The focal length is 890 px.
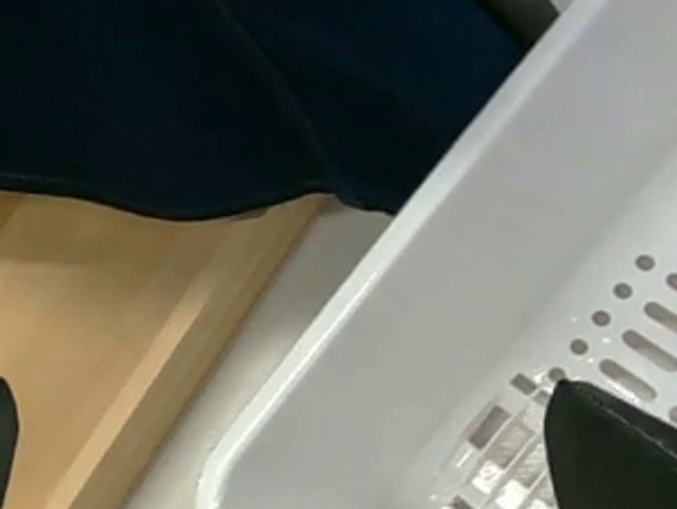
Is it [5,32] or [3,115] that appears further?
[3,115]

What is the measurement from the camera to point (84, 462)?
1.612 feet

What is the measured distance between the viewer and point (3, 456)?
14.5 cm

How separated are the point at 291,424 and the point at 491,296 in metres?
0.130

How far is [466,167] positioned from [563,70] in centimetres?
5.9

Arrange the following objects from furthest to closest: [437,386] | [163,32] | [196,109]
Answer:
1. [437,386]
2. [196,109]
3. [163,32]

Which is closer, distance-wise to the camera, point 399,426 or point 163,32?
point 163,32

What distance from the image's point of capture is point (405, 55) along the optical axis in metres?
0.357

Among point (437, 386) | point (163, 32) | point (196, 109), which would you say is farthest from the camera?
point (437, 386)

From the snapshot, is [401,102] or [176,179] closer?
[401,102]

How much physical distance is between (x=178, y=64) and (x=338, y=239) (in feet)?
0.661

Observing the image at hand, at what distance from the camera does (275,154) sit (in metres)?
0.426

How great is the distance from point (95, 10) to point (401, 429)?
24.0cm

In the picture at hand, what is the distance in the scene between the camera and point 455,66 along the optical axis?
0.372 metres

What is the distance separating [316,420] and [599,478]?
255 mm

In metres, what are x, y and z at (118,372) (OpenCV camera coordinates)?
(-0.141, 0.076, 0.557)

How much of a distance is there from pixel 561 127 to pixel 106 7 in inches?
7.76

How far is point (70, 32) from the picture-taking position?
1.181 ft

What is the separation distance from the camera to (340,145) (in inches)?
15.93

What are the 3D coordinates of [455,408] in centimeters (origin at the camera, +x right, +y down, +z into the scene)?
(6.1, 8.1, 46.9)

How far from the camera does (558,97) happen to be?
0.375 m

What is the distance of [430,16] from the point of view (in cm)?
35.1

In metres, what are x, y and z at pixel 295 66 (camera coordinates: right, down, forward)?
(-0.017, -0.074, 0.352)
